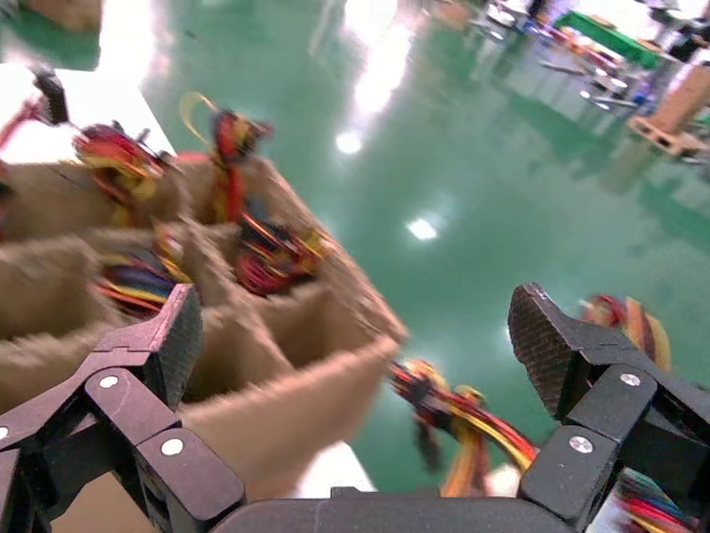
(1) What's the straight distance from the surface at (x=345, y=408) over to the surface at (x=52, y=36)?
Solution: approx. 268.7 cm
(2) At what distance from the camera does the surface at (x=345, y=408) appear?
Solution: approx. 39.4 cm
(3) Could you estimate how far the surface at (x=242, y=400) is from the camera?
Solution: approx. 28.9 cm
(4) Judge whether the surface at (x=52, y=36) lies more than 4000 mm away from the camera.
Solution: no
